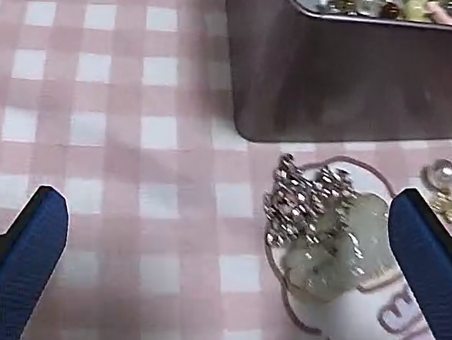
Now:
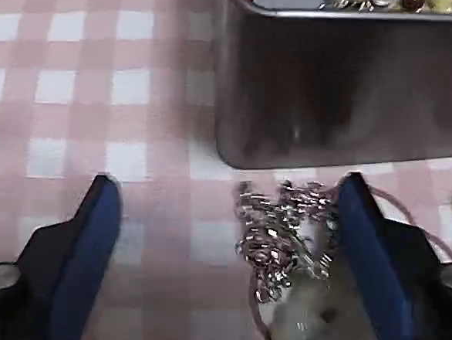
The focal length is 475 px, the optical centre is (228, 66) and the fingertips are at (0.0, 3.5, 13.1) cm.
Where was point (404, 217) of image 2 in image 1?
[383, 185]
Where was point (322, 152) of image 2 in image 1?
[320, 130]
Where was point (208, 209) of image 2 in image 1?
[230, 174]
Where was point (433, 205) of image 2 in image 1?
[405, 177]
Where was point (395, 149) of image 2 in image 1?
[375, 131]
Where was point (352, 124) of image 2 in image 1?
[345, 109]
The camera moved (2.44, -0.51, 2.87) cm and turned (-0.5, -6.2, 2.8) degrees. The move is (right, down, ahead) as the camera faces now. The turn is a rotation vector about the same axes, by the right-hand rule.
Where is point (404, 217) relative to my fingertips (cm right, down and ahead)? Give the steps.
Same point in image 1: (383, 185)
Lens distortion: noticeable, but triangulation still works here
Without the rotation = (383, 185) rotated by (0.5, 6.2, -2.8) degrees = (448, 176)
Disparity in x = 448 - 404 = 44 px
Pixels from centre = 448 - 228 = 220 px
Depth = (focal length × move right - pixels from centre × move ahead) / disparity = (475 × 2.44 - 220 × 2.87) / 44 = (1159 - 631.4) / 44 = 527.6 / 44 = 12.0 cm
Right of the camera ≈ 4.9 cm
Down from the camera ≈ 4.2 cm
Offset = (right, down, depth) - fingertips = (4.9, 4.2, 12.0) - (0.0, 3.5, 13.1) = (4.9, 0.7, -1.1) cm
Would closing now pinch that exact spot? maybe
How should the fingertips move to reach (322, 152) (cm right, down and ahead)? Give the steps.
Same point in image 1: (320, 130)
Lens distortion: small
Without the rotation = (320, 130) rotated by (0.5, 6.2, -2.8) degrees = (378, 122)
Disparity in x = 378 - 322 = 56 px
Pixels from centre = 378 - 228 = 150 px
Depth = (focal length × move right - pixels from centre × move ahead) / disparity = (475 × 2.44 - 150 × 2.87) / 56 = (1159 - 430.5) / 56 = 728.5 / 56 = 13.0 cm
Right of the camera = (x - centre x) × depth / focal length = (322 - 228) × 13.0 / 475 = 2.6 cm
Down from the camera = (y - centre y) × depth / focal length = (152 - 66) × 13.0 / 475 = 2.4 cm
Offset = (right, down, depth) - fingertips = (2.6, 2.4, 13.0) - (0.0, 3.5, 13.1) = (2.6, -1.1, -0.1) cm
Would closing now pinch that exact spot? maybe
